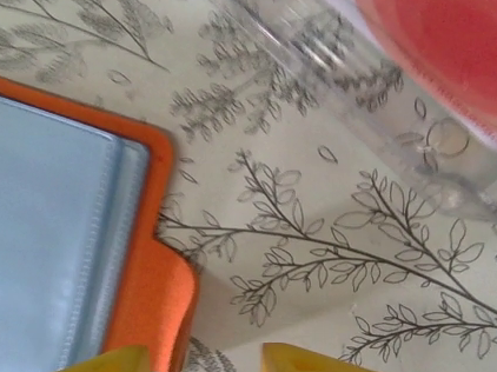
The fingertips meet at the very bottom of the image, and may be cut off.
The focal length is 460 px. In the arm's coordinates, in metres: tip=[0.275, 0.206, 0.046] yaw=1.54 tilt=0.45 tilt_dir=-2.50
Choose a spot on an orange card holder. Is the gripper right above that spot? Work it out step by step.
Orange card holder: pixel (158, 289)
Spot straight below the gripper: (241, 306)
Error right in the picture ≈ -0.024 m
Error up in the picture ≈ 0.003 m
Picture right, in the arm's axes = (cos(yaw), sin(yaw)) = (cos(1.54), sin(1.54)) = (0.031, 1.000)
Picture up, in the arm's axes = (-sin(yaw), cos(yaw)) = (-1.000, 0.031)
Move = error right · picture right + error up · picture up = -0.024 · (0.031, 1.000) + 0.003 · (-1.000, 0.031) = (-0.004, -0.024) m
Target = tip + move = (0.275, 0.206) + (-0.004, -0.024) = (0.271, 0.182) m
Distance to move = √((-0.004)² + (-0.024)²) = 0.024 m
Lined up (within 0.02 m)? 0.024 ≥ 0.02, so no
